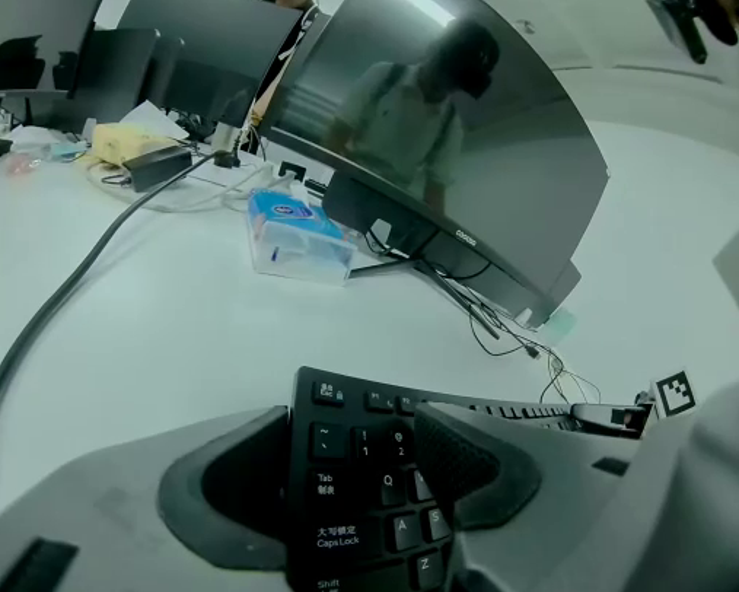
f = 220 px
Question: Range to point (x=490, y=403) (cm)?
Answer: 14.4

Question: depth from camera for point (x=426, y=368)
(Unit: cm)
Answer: 20.6

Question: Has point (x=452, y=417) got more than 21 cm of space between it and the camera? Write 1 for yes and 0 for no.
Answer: 0

